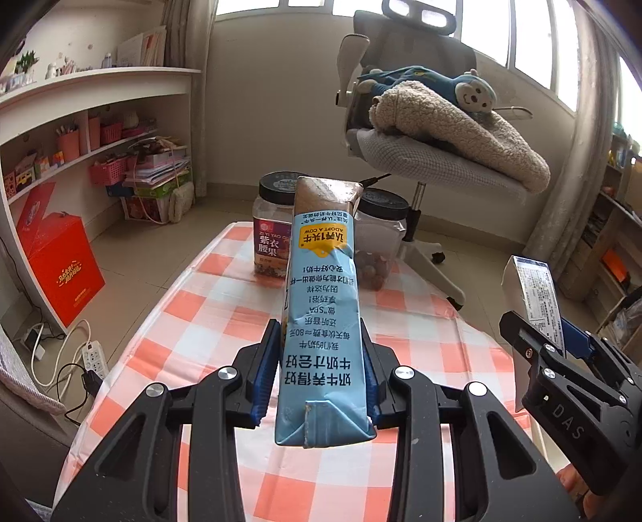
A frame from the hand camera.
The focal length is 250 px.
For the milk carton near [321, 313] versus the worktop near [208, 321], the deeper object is the worktop.
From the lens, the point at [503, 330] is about 120 mm away.
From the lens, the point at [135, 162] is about 830 mm away.
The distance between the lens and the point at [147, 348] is 279 mm.
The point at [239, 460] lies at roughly 193 mm from the camera.
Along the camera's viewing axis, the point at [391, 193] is 416 mm out.
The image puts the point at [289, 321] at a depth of 83 mm.
